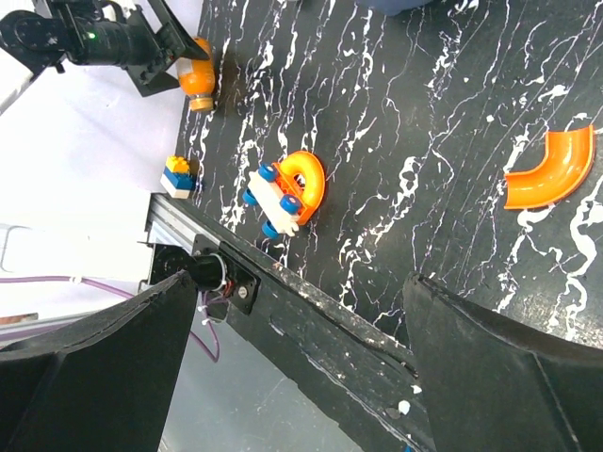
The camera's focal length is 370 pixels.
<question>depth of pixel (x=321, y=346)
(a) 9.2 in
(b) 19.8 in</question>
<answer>b</answer>
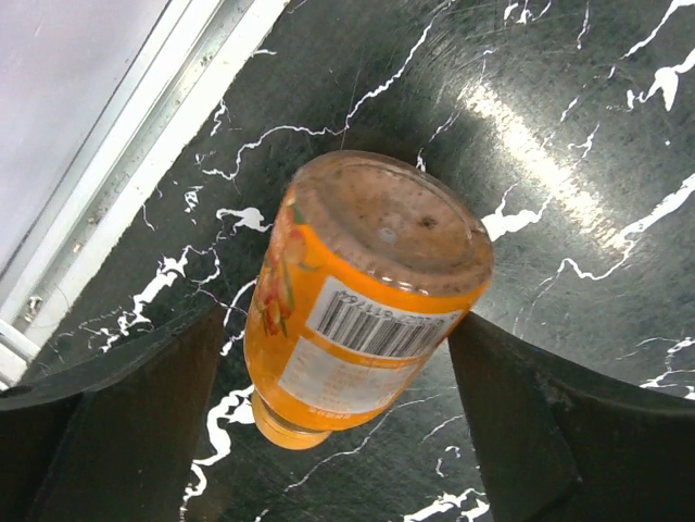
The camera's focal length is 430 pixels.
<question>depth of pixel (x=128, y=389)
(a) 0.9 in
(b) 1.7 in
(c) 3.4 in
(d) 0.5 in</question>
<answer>c</answer>
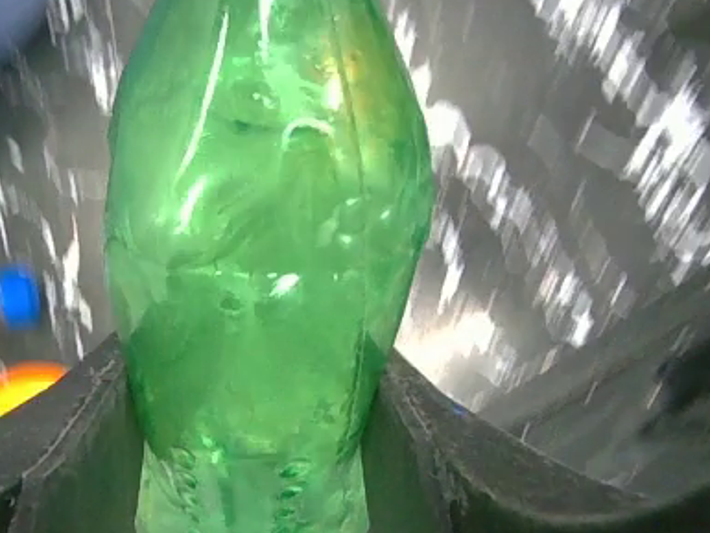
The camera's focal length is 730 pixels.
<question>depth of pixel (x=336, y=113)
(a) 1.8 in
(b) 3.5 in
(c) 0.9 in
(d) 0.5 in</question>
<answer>b</answer>
